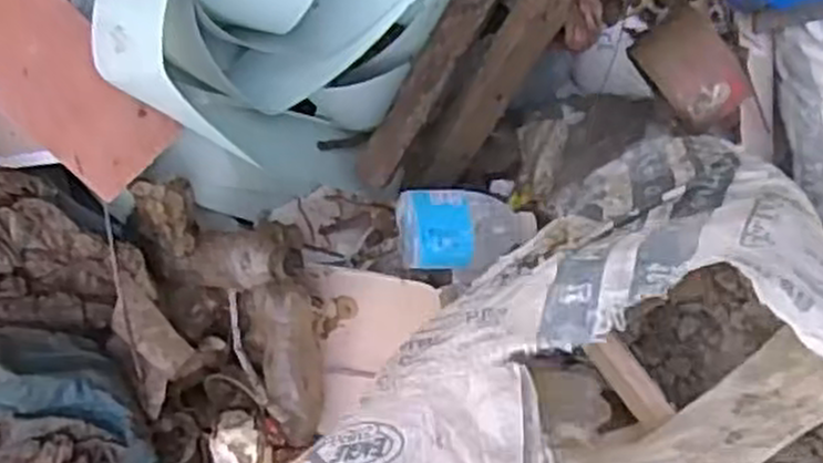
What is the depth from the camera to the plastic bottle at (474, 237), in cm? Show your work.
Edge pixels: (397, 232), (536, 232)
True size across the line of sight: about 13.2 cm
Size in pixels = 536 - 397 = 139 px
Focal length: about 880 px
Depth = focal length * true size / size in pixels = 880 * 13.2 / 139 = 83.6 cm
